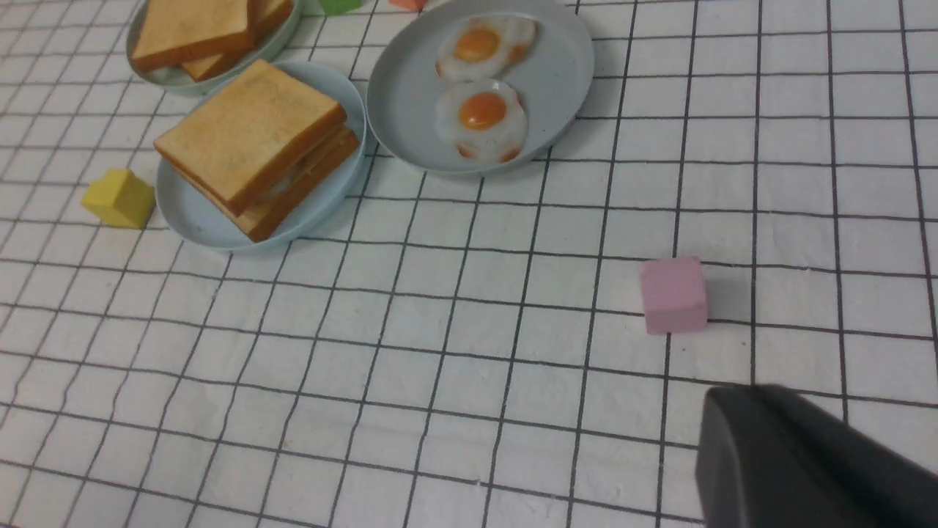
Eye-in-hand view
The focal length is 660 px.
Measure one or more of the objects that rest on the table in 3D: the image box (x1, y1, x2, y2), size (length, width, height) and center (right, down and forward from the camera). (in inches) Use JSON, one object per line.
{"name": "pink block", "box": [639, 257, 707, 334], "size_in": [1.4, 1.3, 1.5], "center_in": [4.8, 0.9, 15.5]}

